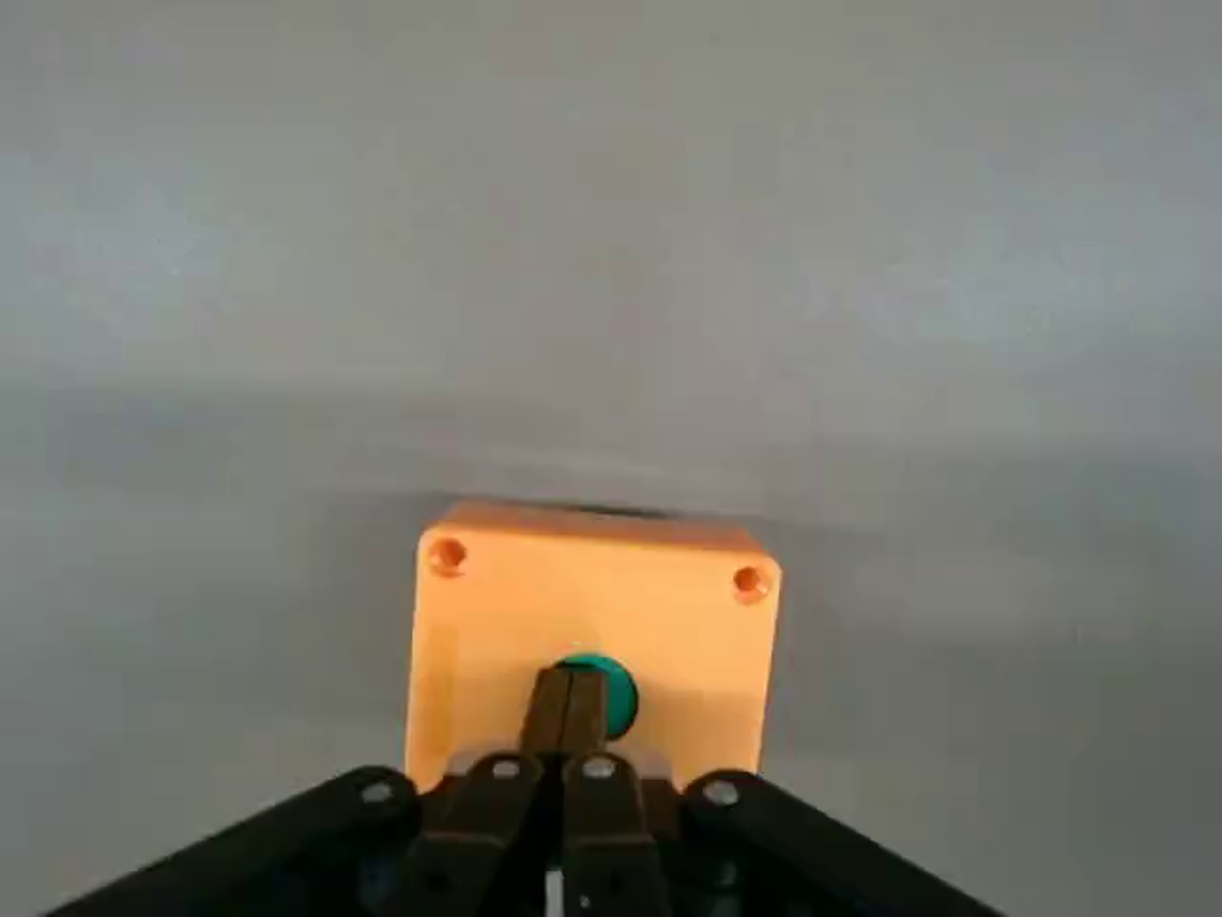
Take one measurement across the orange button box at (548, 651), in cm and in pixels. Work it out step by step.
True span ≈ 8.4 cm
Endpoints: (411, 642), (773, 666)
Span in pixels = sqrt((773 - 411)^2 + (666 - 642)^2) = 363 px
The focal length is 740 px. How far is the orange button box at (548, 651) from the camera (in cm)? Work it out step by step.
Distance from the camera = focal length * true span / span in pixels = 740 * 8.4 / 363 = 17.1 cm
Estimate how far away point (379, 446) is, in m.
0.233
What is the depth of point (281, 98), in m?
0.219
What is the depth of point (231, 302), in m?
0.227
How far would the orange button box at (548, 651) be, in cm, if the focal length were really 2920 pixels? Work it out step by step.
Distance from the camera = focal length * true span / span in pixels = 2920 * 8.4 / 363 = 67.6 cm
